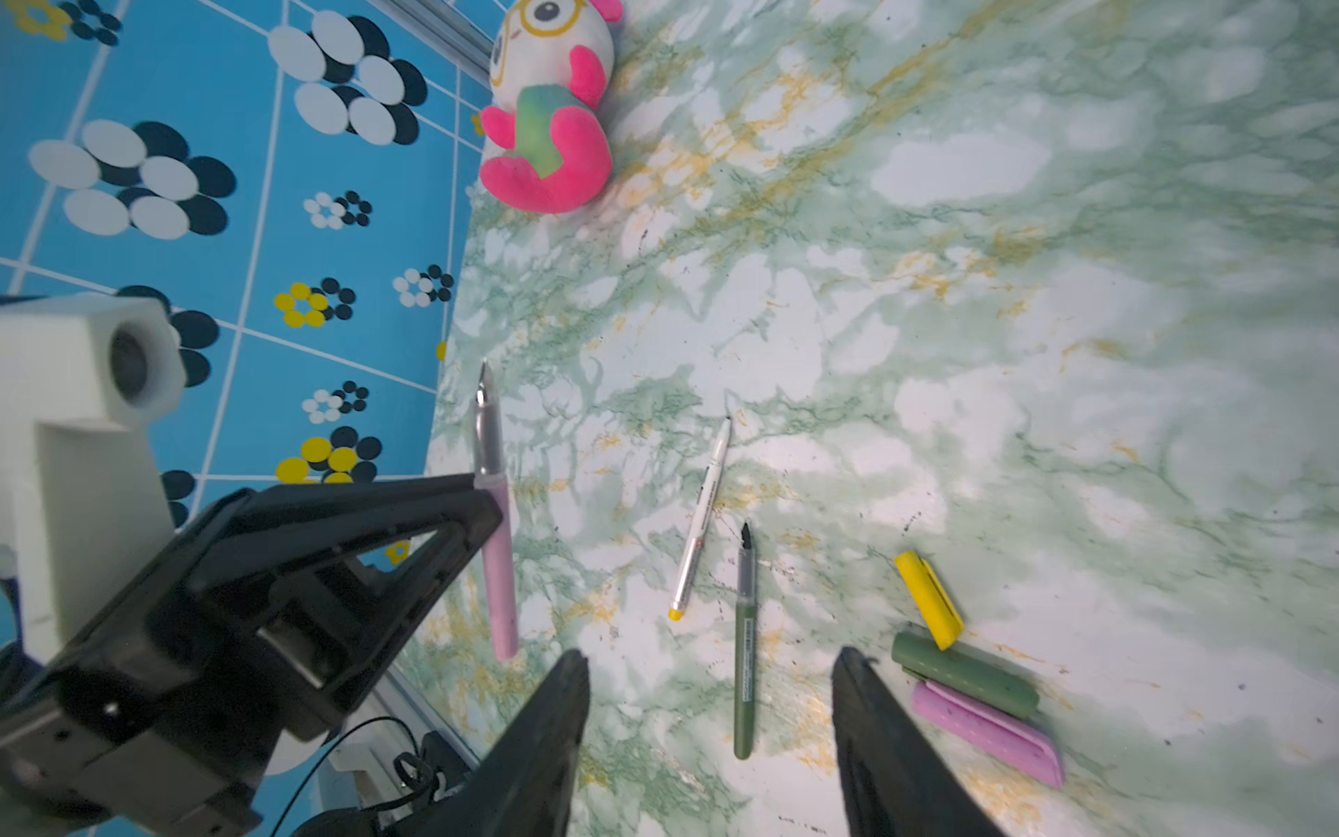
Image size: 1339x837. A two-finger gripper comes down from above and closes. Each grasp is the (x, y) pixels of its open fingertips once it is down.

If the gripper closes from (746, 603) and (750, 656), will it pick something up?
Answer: No

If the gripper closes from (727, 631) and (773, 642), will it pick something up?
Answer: Yes

